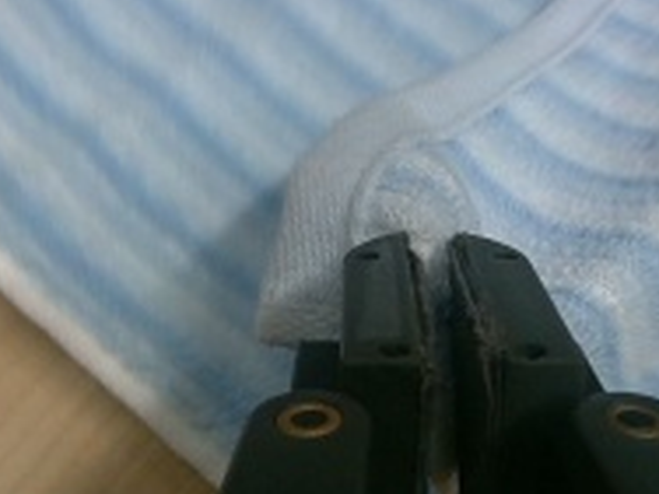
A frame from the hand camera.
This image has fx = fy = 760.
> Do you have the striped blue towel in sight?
Yes
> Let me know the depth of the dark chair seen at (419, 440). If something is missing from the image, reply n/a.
n/a
